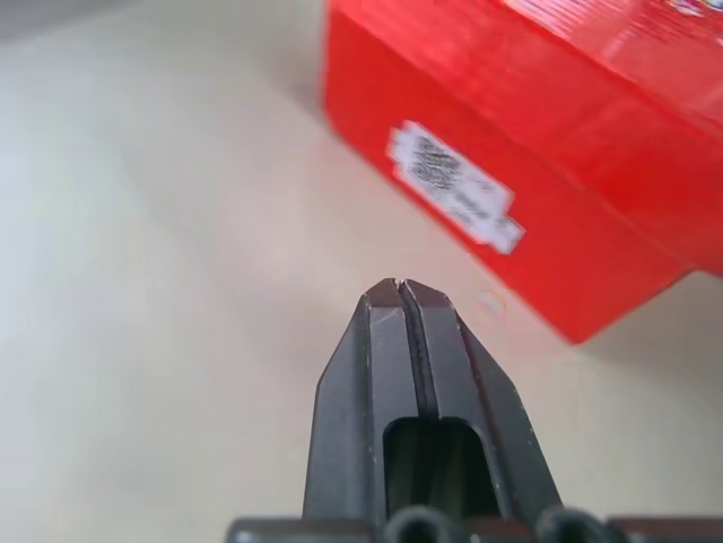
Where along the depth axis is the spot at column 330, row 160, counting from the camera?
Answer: 17.6 centimeters
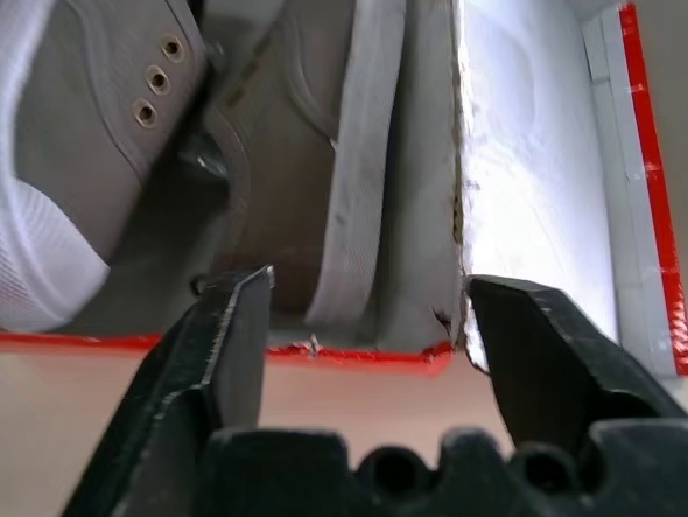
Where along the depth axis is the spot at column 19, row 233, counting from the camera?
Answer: 10.5 centimeters
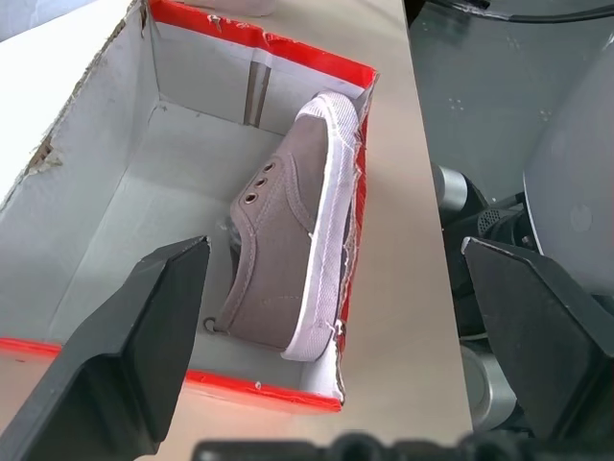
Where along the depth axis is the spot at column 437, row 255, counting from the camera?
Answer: 27.0 centimeters
